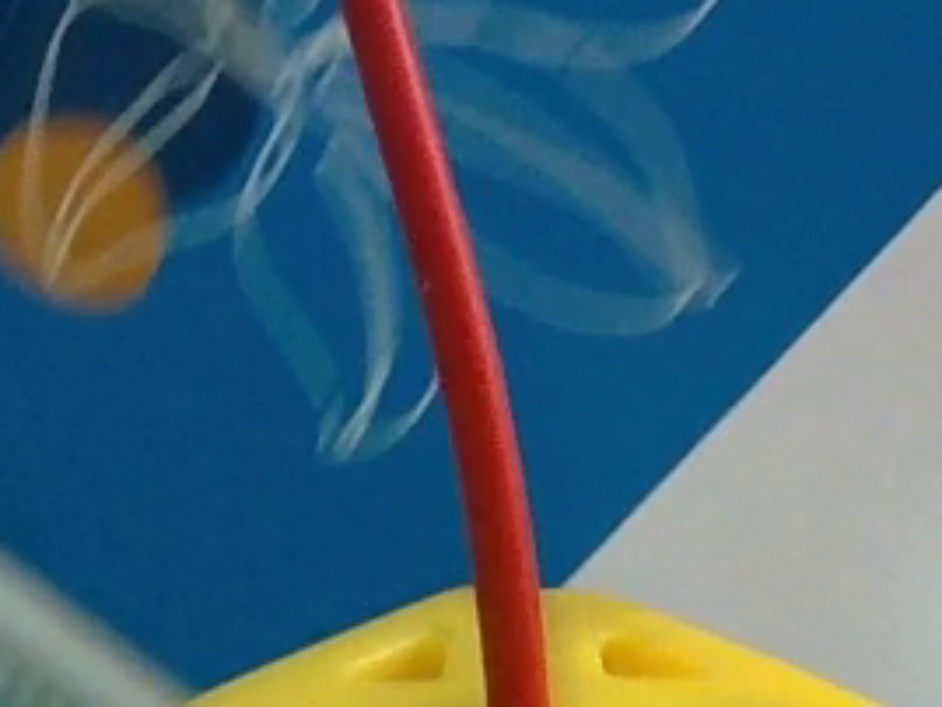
Trimming one side off the image so that the circle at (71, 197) is cut out, which side goes, the right or left?
[A] right
[B] left
B
Sliding the camera sideways to get the circle out of the shot quickest, which way should it move, left or right?
[A] left
[B] right
B
